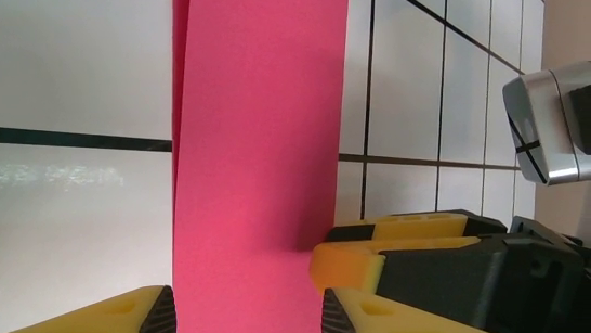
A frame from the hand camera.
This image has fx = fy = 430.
**Estimate the distance from the fingertips to the pink paper at pixel (x=255, y=193).
A: 1.0 inches
B: 5.9 inches
C: 3.2 inches
D: 1.8 inches**
C: 3.2 inches

